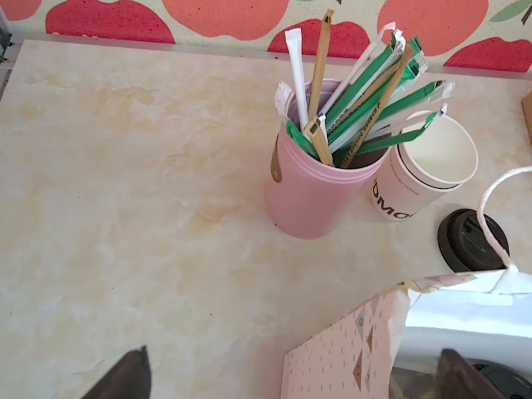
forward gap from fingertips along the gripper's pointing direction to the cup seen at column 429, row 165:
30.6 cm
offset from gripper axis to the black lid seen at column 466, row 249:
right: 22.1 cm and down: 21.3 cm
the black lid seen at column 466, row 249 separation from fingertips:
42.6 cm
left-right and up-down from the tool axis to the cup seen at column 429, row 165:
right: 16.1 cm and down: 10.8 cm
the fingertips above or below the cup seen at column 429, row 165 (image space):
below
